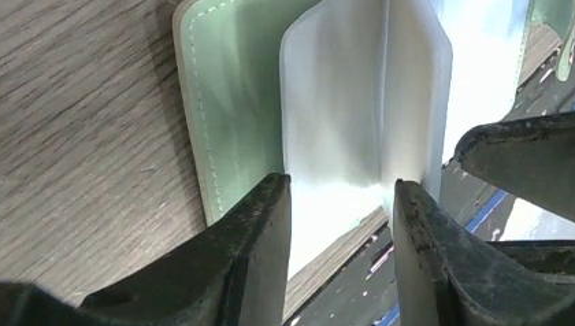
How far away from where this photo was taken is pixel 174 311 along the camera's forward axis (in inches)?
2.70

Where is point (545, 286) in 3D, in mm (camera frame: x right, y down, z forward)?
(34, 16, 76)

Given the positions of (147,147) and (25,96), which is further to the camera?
(147,147)

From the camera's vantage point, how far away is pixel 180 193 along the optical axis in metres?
0.16

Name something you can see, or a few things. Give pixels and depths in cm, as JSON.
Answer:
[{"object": "card holder", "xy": [227, 69], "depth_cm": 14.5}]

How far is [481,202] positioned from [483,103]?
0.08 m

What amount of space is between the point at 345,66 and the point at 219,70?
4.1cm

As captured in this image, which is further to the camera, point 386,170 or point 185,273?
point 386,170

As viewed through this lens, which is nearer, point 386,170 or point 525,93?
point 386,170

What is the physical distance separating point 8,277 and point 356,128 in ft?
0.33

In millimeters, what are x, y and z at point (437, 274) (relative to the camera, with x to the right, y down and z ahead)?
(21, 15, 82)

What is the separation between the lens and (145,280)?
0.278 ft

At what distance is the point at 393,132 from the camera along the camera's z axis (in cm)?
18.2

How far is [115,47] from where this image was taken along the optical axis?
12.5 centimetres

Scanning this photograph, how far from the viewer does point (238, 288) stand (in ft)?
0.27

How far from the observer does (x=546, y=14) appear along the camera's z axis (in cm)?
23.2

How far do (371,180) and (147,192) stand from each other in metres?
0.08

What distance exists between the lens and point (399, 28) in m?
0.17
